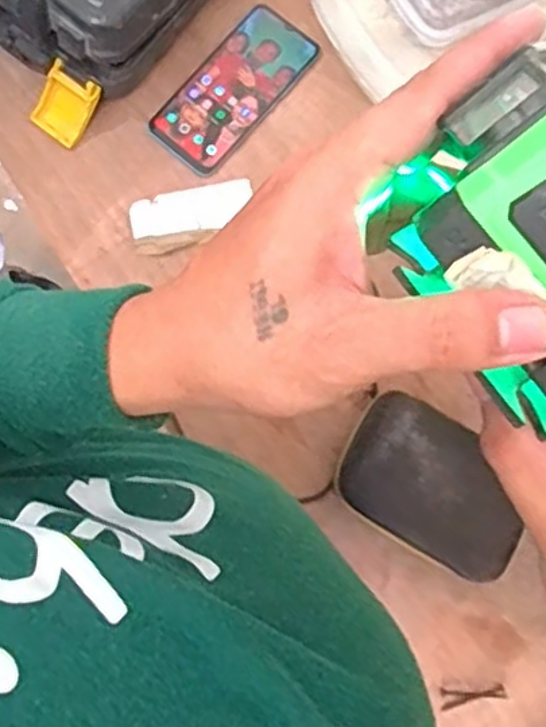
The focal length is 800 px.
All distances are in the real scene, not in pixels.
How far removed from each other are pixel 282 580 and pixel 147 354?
12.9cm

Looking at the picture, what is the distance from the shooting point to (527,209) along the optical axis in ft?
0.76

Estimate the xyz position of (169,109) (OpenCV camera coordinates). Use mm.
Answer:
(-92, -226, 679)

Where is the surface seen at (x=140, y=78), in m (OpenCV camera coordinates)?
(-0.118, -0.255, 0.678)

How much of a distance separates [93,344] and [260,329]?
0.217 ft

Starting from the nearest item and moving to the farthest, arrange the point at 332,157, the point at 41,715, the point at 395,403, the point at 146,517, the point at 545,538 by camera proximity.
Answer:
the point at 41,715
the point at 332,157
the point at 545,538
the point at 146,517
the point at 395,403

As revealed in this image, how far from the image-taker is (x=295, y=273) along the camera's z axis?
24.8 cm

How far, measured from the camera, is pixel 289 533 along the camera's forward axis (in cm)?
38.5

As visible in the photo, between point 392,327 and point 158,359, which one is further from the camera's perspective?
point 158,359

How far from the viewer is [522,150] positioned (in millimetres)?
231

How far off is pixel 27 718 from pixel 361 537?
0.47 meters

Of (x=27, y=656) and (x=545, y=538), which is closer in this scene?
(x=27, y=656)

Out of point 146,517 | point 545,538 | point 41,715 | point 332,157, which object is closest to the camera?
point 41,715

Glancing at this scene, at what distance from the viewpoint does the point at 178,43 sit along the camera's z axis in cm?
68.3

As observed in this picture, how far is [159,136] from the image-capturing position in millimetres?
693

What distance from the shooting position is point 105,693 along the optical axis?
24.5 cm

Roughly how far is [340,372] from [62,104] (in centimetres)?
50.8

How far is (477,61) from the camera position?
0.829 feet

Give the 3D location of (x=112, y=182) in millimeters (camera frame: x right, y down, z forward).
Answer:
(-144, -162, 691)

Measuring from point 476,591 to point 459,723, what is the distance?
0.10 metres

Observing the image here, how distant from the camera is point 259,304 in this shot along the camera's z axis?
0.819 feet

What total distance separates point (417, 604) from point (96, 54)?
497mm

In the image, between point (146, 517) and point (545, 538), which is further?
point (146, 517)
